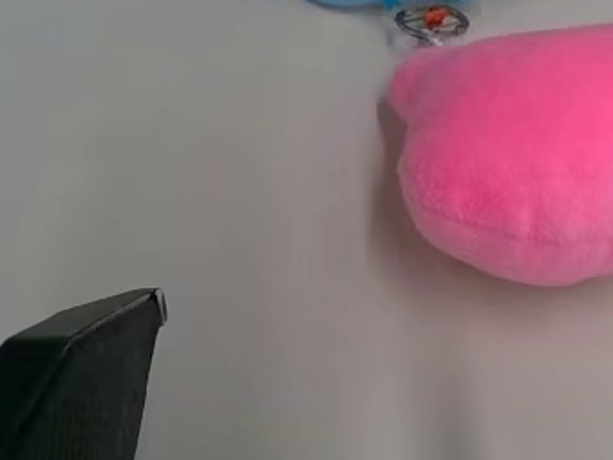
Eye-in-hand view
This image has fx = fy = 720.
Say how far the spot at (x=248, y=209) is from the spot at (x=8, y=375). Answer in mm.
142 mm
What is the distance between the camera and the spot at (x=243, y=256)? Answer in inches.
8.0 in
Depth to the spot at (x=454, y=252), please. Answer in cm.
17.2 cm
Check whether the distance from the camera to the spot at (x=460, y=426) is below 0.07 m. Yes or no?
no
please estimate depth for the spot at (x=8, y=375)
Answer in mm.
72 mm
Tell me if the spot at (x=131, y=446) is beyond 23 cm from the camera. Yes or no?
no
